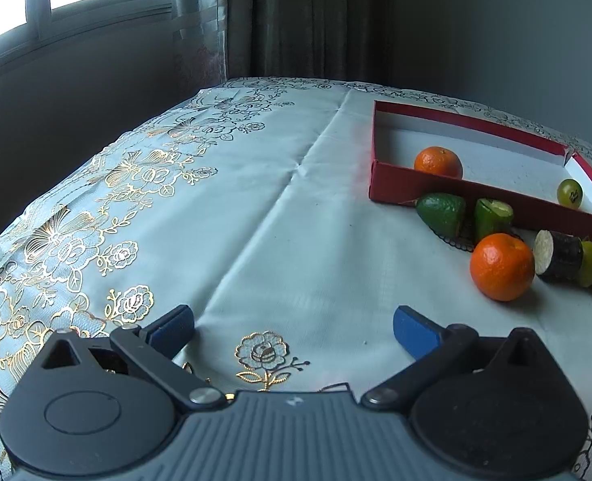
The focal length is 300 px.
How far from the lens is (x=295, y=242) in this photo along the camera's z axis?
0.20 meters

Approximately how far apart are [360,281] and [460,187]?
0.11m

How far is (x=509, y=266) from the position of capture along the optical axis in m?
0.14

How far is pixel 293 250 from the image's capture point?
19.4 cm

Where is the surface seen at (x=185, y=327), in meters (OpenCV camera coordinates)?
(-0.052, 0.041, 0.132)

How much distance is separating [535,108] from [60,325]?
137.7 cm

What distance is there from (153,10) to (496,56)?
1.18 meters

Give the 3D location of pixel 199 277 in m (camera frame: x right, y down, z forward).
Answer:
(-0.058, 0.022, 0.175)

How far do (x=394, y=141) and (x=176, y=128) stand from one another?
0.940 feet

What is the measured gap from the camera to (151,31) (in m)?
0.59

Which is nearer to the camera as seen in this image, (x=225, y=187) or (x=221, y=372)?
(x=221, y=372)

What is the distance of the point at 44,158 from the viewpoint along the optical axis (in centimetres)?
53.0

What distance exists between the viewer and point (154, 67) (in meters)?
0.65

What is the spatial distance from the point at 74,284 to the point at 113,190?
12.5cm

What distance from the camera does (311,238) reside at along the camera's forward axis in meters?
0.20

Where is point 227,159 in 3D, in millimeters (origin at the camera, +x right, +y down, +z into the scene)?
(-70, -82, 294)

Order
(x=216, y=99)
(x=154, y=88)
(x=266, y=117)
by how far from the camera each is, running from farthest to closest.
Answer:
(x=154, y=88)
(x=216, y=99)
(x=266, y=117)

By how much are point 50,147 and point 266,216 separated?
0.69 metres

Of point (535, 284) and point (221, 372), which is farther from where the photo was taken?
point (535, 284)

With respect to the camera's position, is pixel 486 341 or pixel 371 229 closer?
pixel 486 341

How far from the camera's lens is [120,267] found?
0.18 meters

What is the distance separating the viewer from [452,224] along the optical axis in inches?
7.52

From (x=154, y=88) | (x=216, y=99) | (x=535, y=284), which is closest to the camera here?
(x=535, y=284)
